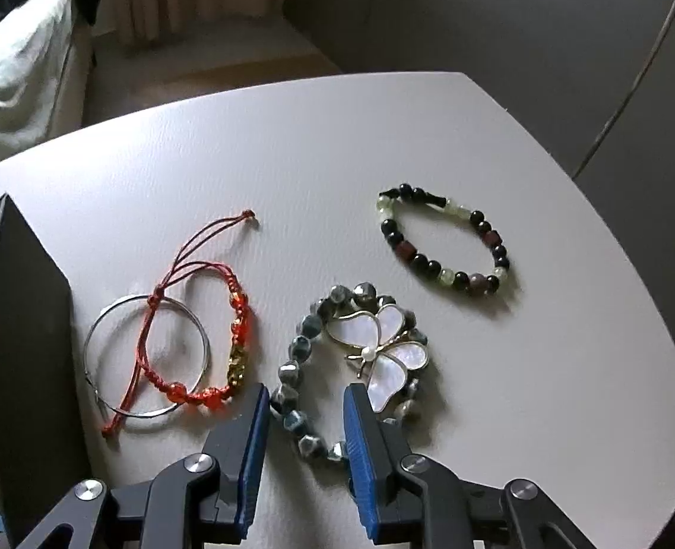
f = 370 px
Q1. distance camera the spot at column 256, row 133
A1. 7.6 in

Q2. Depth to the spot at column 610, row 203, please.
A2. 18.2 in

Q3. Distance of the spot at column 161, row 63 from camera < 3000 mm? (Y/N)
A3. Y

